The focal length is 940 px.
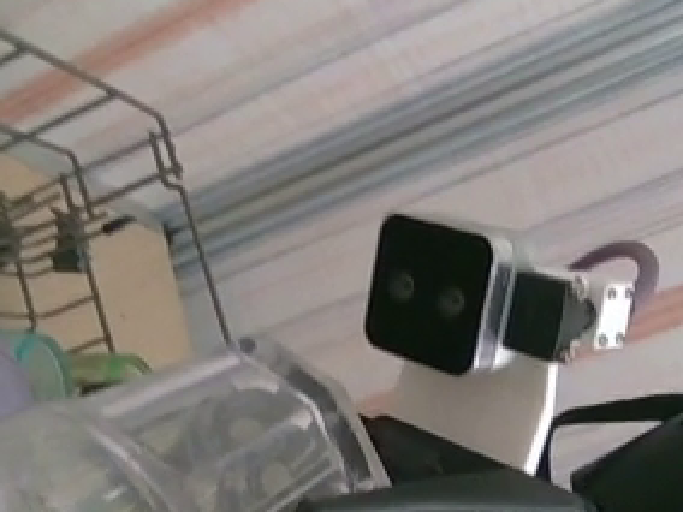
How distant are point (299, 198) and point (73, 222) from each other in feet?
1.310

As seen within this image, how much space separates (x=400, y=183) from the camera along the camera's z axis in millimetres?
975

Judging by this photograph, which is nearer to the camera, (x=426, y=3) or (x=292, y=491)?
(x=292, y=491)

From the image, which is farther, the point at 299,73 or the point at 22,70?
the point at 299,73

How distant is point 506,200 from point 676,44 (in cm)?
21.5

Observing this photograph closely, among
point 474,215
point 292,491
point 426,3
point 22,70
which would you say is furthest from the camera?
point 474,215

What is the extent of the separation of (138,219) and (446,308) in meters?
0.726

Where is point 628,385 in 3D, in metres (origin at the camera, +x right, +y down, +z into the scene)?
(0.263, 0.120, 0.856)

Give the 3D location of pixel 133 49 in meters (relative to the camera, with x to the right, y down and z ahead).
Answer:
(-0.164, -0.161, 0.747)

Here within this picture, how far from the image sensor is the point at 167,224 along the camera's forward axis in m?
1.014

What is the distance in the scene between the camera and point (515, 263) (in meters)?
0.259

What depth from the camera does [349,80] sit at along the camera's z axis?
0.877 metres

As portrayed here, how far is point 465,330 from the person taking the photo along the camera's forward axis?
0.258 metres

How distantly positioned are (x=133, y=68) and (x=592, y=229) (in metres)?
0.447

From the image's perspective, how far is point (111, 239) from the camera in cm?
85.2

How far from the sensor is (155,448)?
0.173m

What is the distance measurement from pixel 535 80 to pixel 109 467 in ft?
2.708

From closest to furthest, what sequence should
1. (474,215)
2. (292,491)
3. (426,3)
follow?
(292,491), (426,3), (474,215)

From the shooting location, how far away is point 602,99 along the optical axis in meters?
0.926

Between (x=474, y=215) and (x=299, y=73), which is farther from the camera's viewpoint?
(x=474, y=215)

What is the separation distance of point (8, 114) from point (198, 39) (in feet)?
0.551

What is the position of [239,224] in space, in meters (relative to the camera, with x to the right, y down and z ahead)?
(-0.110, -0.032, 1.016)

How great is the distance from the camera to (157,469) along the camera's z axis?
0.169 m
